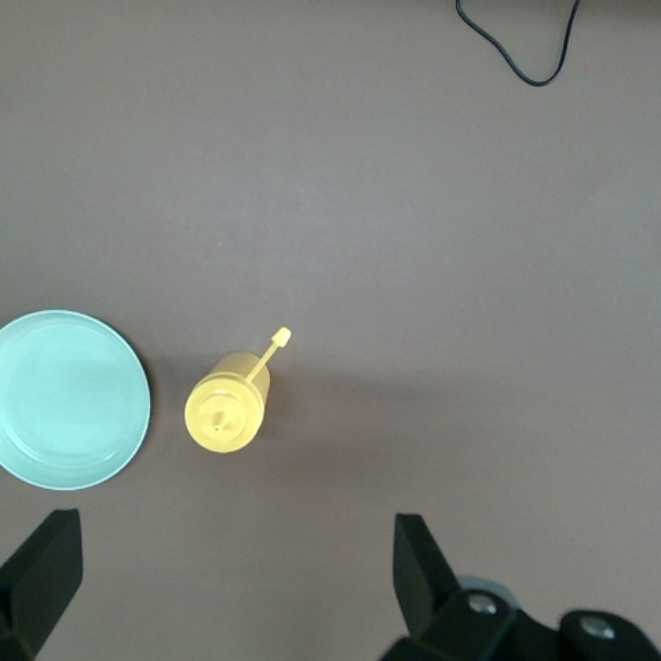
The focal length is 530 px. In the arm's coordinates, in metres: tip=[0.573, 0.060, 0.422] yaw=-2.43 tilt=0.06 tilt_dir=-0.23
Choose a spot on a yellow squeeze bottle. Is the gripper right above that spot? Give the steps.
Yellow squeeze bottle: pixel (226, 402)
Where the gripper would land: (278, 362)
Offset right in the image ~ -0.036 m
Offset up in the image ~ -0.011 m
Image right, in the arm's axes = (cos(yaw), sin(yaw)) = (cos(-2.43), sin(-2.43)) = (-0.757, -0.653)
Image up, in the arm's axes = (-sin(yaw), cos(yaw)) = (0.653, -0.757)
Move = offset right * image right + offset up * image up = -0.036 * (-0.757, -0.653) + (-0.011) * (0.653, -0.757) = (0.020, 0.032) m
New position = tip + move = (0.573, 0.060) + (0.020, 0.032) = (0.593, 0.092) m
Length of the move = sqrt(0.020**2 + 0.032**2) = 0.038 m
Lined up (within 0.02 m)? 0.038 >= 0.02, so no
